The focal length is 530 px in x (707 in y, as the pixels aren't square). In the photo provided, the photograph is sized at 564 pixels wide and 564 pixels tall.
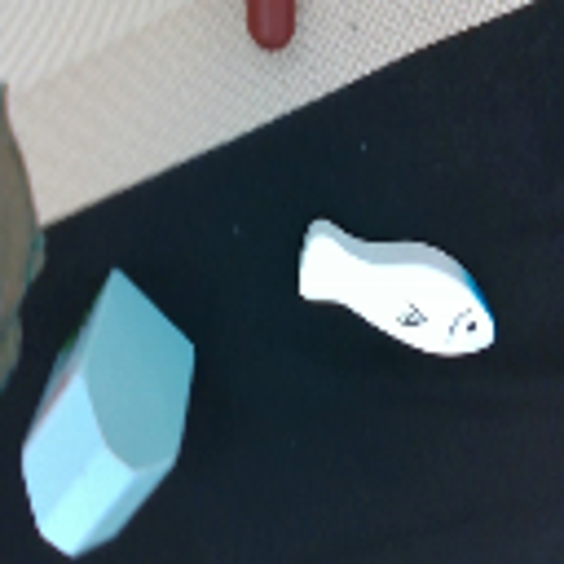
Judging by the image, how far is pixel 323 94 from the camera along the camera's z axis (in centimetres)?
21.3

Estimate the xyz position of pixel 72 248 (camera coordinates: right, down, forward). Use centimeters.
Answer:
(-9.1, -1.3, 23.6)

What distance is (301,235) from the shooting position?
0.23 m

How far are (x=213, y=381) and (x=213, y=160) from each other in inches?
3.31

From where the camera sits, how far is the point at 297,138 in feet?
0.72

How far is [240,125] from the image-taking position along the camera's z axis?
21.7 centimetres

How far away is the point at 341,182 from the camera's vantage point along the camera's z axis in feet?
0.74

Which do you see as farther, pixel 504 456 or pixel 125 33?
pixel 504 456

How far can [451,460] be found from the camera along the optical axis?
0.28 meters

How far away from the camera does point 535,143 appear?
0.22 metres

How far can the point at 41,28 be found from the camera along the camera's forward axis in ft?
0.66

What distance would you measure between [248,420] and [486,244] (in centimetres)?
13.0

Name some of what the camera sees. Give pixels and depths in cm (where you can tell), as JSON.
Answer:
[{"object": "small white toy fish", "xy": [398, 293], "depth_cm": 23.0}, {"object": "pale blue block", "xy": [107, 416]}, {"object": "dark table", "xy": [376, 473], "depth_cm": 28.7}]

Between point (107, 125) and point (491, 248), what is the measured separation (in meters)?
0.17

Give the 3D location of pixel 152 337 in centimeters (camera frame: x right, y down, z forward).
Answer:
(-5.7, 1.6, 23.5)

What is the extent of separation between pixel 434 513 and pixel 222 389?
0.425 feet
